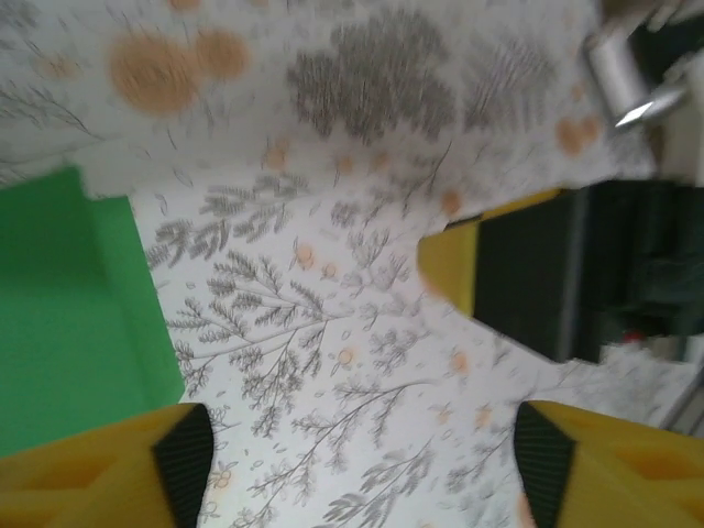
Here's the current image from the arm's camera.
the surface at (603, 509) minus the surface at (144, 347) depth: -0.153 metres
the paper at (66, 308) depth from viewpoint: 0.201 metres
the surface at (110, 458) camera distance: 0.070 metres
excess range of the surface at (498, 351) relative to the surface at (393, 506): 0.061 metres
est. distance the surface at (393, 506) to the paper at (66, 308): 0.223 metres
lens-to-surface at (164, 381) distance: 0.218 metres
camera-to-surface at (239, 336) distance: 0.239 metres
